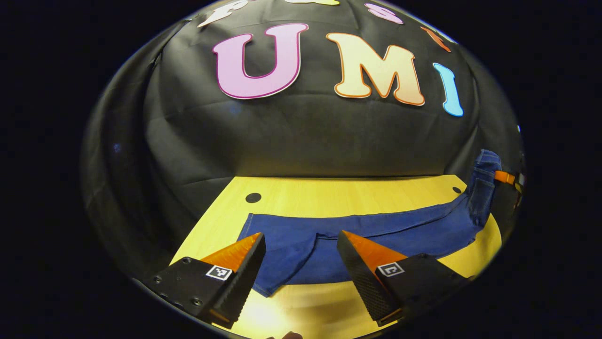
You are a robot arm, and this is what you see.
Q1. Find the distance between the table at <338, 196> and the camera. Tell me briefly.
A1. Maybe 0.469m.

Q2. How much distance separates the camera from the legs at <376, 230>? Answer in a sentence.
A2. I'd say 0.324m.

